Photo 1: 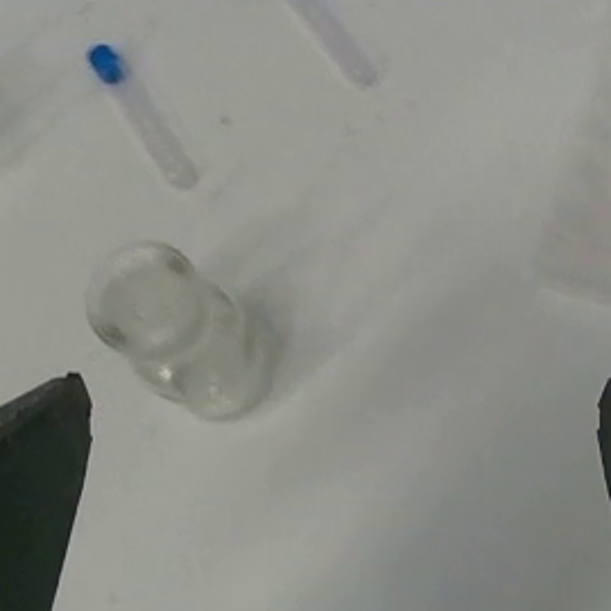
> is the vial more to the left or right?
left
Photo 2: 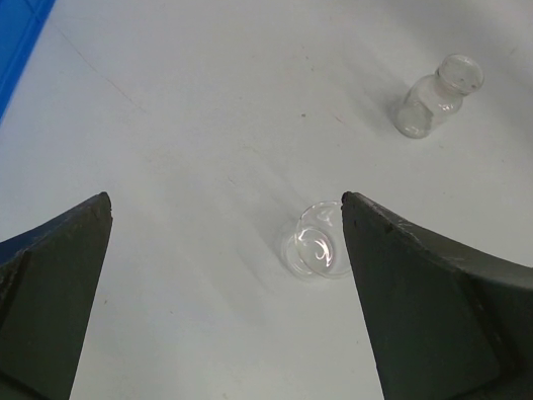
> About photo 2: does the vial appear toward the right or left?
right
